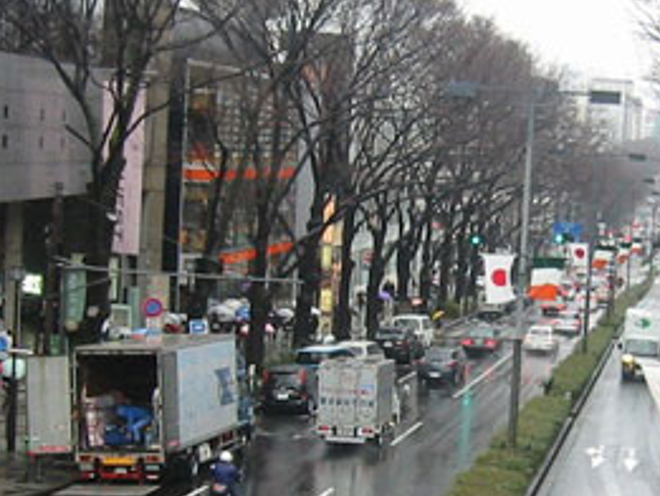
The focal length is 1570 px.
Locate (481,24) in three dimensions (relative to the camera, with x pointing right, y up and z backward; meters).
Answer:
(7.11, 10.43, -73.76)

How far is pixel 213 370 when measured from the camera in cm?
3709

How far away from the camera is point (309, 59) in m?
50.4

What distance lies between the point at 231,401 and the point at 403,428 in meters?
9.53

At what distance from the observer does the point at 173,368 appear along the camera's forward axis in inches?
1337

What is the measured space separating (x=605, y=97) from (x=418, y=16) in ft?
55.6

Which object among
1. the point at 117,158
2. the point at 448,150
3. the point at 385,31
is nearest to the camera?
the point at 117,158

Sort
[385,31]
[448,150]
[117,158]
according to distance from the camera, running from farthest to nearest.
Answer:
[448,150] → [385,31] → [117,158]

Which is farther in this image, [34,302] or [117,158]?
[34,302]

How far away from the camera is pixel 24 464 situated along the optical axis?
36.6 m

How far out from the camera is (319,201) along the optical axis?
5537 centimetres

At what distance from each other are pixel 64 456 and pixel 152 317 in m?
14.8

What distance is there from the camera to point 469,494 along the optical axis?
100.0 feet

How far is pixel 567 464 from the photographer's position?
41.0m

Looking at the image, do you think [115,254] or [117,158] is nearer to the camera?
[117,158]

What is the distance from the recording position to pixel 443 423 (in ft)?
159

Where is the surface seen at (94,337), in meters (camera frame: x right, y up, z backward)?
(-5.91, -2.29, -40.19)

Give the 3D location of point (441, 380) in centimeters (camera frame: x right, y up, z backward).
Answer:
(424, -507, -5959)

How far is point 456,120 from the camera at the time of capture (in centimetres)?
6203

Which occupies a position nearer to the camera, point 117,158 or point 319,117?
point 117,158

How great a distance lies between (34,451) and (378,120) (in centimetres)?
2743

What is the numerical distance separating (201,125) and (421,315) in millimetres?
15277

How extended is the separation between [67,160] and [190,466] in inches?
877
